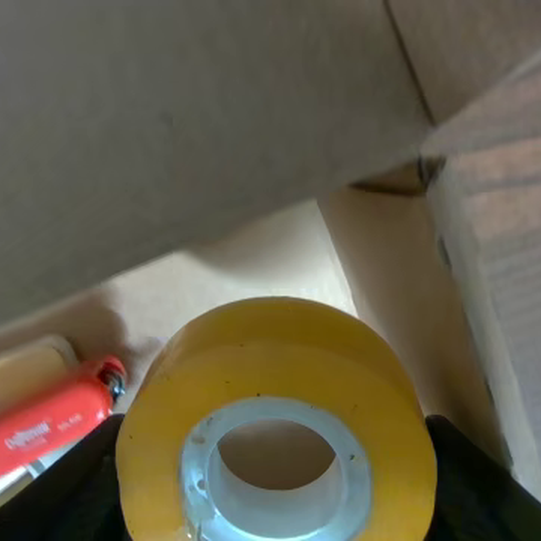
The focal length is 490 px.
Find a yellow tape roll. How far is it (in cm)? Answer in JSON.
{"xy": [274, 359], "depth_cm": 7.5}
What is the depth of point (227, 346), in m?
0.076
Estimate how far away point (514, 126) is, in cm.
15.8
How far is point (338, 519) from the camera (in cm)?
8.3
